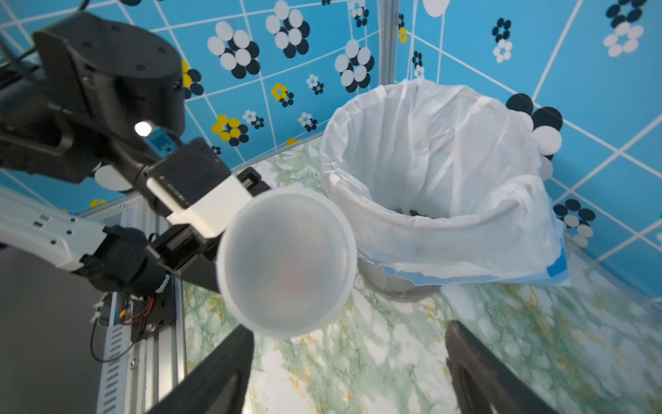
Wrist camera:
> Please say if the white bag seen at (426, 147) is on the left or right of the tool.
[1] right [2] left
[1]
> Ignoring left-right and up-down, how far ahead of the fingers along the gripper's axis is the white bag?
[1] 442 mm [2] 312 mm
[2]
